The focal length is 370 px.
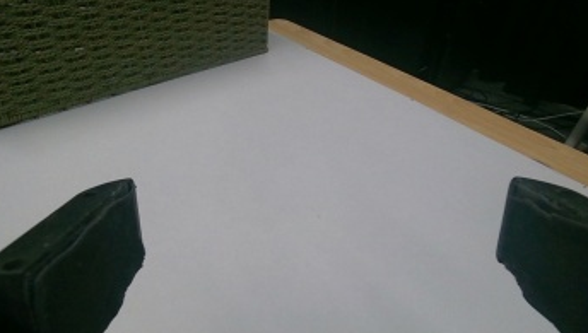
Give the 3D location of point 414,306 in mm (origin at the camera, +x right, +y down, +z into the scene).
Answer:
(78, 91, 243)

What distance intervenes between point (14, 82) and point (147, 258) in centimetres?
24.9

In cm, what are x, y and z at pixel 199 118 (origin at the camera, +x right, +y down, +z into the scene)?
(-10.5, -5.3, 40.8)

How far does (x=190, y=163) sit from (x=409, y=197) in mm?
201

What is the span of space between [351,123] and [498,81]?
1.915 metres

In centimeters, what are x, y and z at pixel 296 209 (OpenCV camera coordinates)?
(0.2, 3.5, 30.7)

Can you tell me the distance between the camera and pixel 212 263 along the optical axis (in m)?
0.260

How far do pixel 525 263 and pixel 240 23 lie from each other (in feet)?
1.602

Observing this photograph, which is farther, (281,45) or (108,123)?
(281,45)

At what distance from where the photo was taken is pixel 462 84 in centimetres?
194.1

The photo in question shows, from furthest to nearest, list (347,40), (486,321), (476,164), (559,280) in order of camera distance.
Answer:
(347,40) → (476,164) → (486,321) → (559,280)

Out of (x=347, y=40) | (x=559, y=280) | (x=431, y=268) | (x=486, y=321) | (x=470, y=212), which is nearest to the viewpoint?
(x=559, y=280)

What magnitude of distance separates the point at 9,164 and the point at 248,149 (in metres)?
0.219

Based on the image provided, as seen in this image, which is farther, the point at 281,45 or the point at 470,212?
the point at 281,45

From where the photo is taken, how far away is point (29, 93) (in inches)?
14.68

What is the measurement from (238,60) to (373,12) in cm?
126.2

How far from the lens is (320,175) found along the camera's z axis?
34.4 centimetres

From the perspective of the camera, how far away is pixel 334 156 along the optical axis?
367 mm

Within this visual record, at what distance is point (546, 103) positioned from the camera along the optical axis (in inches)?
75.05

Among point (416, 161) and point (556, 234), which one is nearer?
point (556, 234)

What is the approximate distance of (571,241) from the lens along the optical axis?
7.3 cm

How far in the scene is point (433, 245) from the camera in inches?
11.23

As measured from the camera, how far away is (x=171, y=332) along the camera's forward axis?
0.720ft
